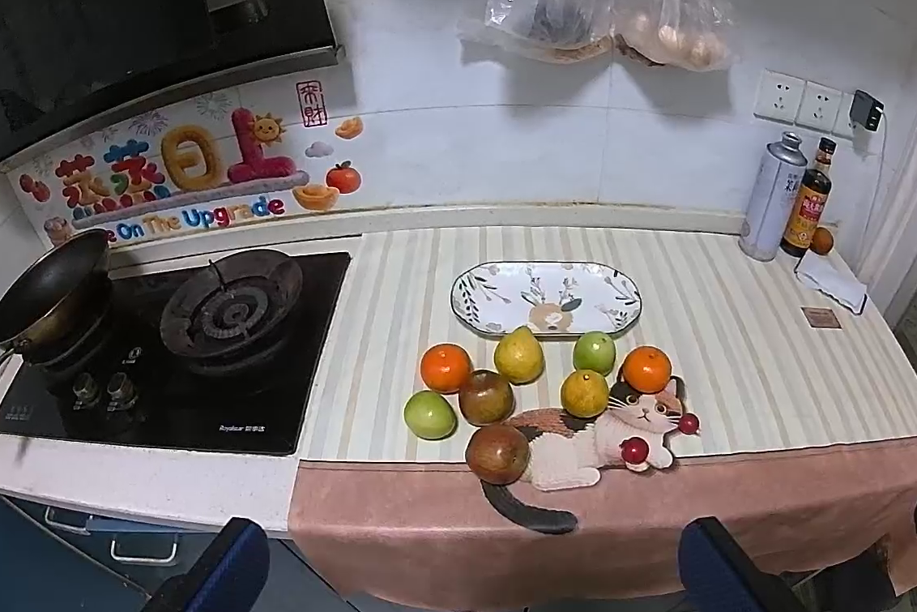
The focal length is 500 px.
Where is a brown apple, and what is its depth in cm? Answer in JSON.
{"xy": [484, 396], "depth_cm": 56.9}
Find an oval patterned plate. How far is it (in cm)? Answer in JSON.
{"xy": [493, 297], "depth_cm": 73.5}
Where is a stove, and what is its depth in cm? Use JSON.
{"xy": [210, 363], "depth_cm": 67.1}
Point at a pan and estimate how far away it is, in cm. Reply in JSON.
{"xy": [66, 268], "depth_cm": 74.2}
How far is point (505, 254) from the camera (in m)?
0.813
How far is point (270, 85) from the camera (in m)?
0.647
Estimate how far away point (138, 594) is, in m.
1.002
